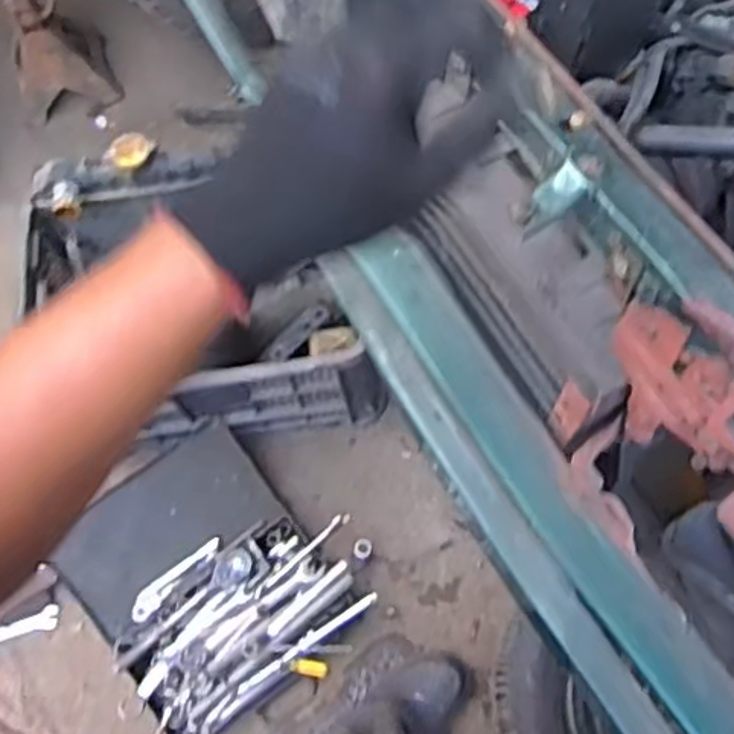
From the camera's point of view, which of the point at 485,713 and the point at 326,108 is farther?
the point at 485,713

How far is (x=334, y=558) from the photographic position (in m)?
1.533

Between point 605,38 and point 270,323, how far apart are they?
94.3 centimetres

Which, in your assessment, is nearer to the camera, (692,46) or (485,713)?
(692,46)

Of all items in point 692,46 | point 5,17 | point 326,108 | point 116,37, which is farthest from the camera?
point 116,37

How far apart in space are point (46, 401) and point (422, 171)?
176 millimetres

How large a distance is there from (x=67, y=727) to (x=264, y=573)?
38.7 centimetres

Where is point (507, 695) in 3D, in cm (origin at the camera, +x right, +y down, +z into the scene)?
(20.3, 46.9, 131.9)

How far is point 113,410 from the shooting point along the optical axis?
37.9 centimetres

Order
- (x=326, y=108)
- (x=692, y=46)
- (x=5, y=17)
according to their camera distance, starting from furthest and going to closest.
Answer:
(x=5, y=17) > (x=692, y=46) > (x=326, y=108)

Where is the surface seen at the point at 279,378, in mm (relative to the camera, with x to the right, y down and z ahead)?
(-134, 17, 1435)

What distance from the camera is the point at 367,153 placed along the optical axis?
1.181 ft

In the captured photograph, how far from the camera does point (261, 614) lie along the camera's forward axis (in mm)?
1461

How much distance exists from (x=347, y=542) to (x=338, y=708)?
0.840 feet

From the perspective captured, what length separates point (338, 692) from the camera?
4.825ft

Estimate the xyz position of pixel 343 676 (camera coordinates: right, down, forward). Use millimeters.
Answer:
(-36, 491, 1480)

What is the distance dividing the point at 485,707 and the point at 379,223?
121.3 centimetres

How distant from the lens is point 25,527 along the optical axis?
15.19 inches

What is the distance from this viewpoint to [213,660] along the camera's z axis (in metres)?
1.440

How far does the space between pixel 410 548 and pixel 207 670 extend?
37.2 centimetres

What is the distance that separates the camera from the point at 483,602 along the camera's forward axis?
148.7 centimetres

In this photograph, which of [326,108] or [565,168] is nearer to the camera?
[326,108]

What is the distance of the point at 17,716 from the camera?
1511 millimetres
